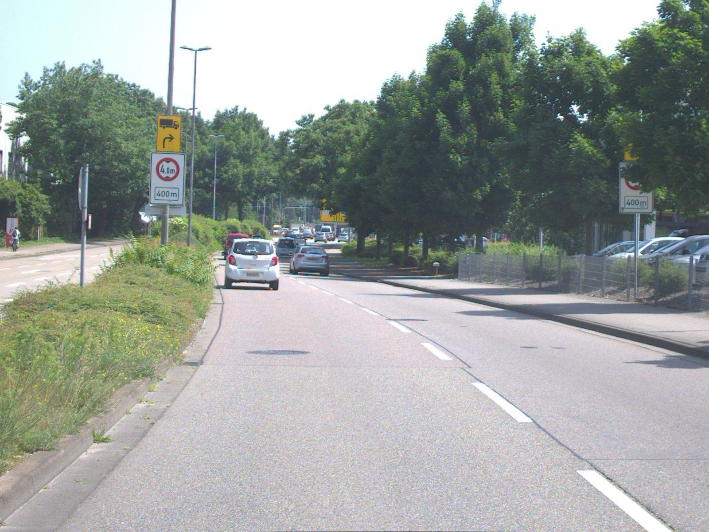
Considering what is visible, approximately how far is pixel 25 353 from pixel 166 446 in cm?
528

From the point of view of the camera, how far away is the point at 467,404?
47.0 ft

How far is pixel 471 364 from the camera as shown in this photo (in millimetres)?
18817

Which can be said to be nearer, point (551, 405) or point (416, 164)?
point (551, 405)

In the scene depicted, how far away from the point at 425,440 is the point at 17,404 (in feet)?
11.2

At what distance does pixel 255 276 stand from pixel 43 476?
35745 mm

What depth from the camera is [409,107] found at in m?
79.8

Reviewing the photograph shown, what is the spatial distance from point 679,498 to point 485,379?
7.66 m

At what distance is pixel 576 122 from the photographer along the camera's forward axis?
44045 mm

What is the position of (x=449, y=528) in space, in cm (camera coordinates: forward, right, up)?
(823, 51, -141)

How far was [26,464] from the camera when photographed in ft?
31.6

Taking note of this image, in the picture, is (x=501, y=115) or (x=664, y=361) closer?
(x=664, y=361)

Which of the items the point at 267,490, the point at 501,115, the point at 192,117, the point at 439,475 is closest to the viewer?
the point at 267,490

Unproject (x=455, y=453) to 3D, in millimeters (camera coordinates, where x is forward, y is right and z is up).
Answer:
(11063, 737, -1354)

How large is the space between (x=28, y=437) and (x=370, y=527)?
98.7 inches

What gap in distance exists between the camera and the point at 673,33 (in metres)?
34.2

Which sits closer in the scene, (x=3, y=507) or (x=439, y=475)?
(x=3, y=507)

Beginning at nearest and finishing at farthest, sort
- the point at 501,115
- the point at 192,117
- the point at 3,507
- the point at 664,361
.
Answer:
the point at 3,507
the point at 664,361
the point at 192,117
the point at 501,115

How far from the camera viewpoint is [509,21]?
2588 inches

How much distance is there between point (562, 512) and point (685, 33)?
2685 cm

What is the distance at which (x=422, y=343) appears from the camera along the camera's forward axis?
73.9 feet

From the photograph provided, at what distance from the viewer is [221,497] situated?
9.02 metres

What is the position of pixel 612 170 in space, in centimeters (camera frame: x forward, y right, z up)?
(4340, 738, 270)
